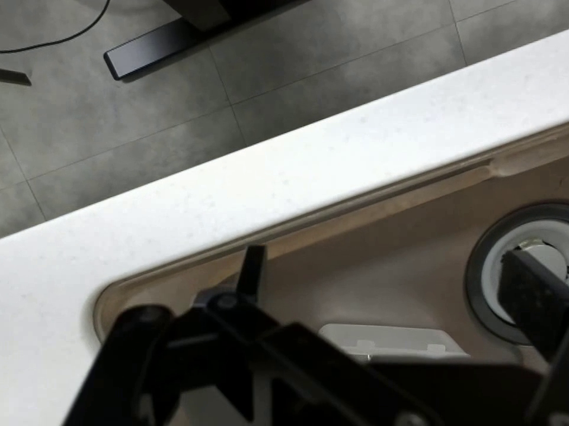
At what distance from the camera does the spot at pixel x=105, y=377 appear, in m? 0.088 m
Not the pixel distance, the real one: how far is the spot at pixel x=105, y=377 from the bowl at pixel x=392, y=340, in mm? 435 mm
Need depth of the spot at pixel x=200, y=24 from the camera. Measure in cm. 102.9 cm
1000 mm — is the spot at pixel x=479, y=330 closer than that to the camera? Yep
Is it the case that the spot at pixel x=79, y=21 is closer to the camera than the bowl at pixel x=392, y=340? Nope
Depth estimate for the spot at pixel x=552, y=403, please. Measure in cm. 7.1 cm
